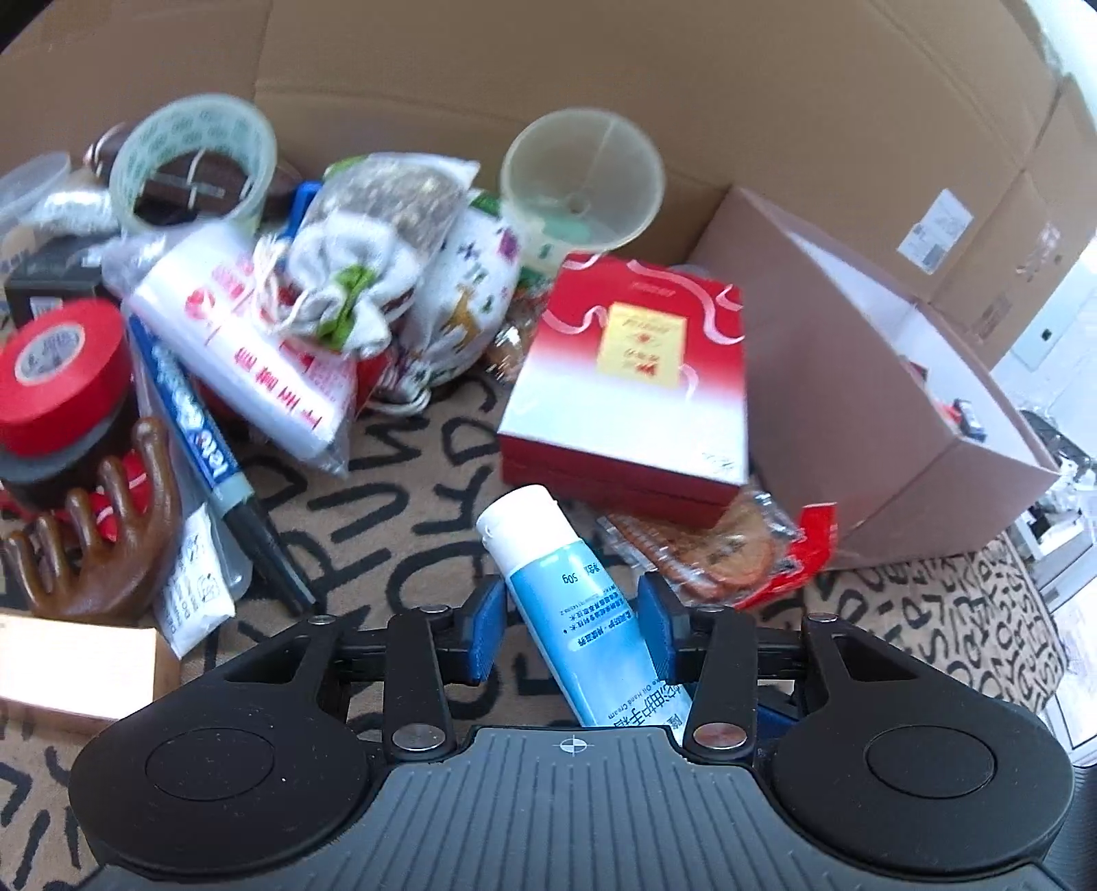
[request] gripper aperture needed for the red-and-silver gift box in mm? Digits only.
[reply] 103
[request] How far off is the desk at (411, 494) from whoever took this picture in mm? Digits only.
[reply] 210
[request] So how far is the red-edged cracker packet at (720, 549) from the desk in mm? Digits only.
[reply] 141
